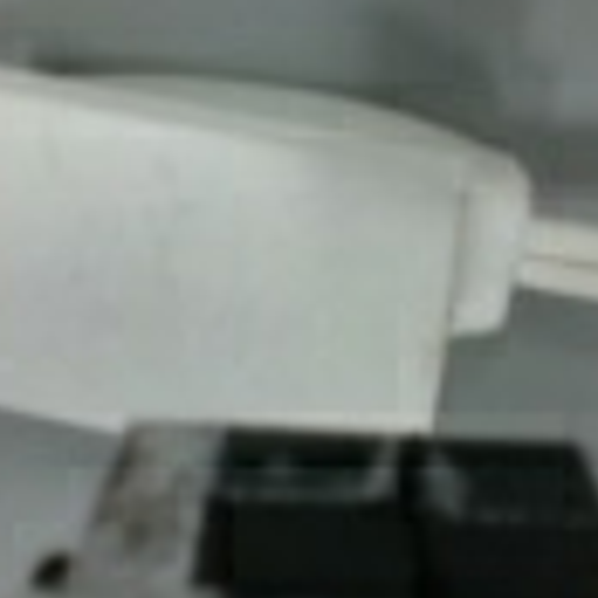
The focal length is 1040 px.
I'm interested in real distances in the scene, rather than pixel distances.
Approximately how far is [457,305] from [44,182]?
3.9 cm

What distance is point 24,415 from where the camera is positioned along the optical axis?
4.87 inches

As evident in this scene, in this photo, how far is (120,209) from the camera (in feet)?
0.28

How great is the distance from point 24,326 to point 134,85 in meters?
0.02

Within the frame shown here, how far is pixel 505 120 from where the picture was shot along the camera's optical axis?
0.337 ft

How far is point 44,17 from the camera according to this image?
3.94 inches

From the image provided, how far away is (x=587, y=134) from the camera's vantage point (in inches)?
4.06

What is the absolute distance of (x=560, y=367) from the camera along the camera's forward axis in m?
0.12

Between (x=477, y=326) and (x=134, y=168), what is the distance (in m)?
0.04

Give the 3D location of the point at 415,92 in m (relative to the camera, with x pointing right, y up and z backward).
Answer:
(0.011, 0.020, -0.102)

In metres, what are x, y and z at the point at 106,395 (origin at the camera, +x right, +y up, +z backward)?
(-0.017, -0.009, -0.093)

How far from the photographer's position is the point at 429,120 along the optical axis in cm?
10.3

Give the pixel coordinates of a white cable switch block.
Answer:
(195,244)

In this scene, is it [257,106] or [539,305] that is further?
[539,305]

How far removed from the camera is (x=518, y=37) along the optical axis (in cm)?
10.0

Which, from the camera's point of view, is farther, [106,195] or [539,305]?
[539,305]
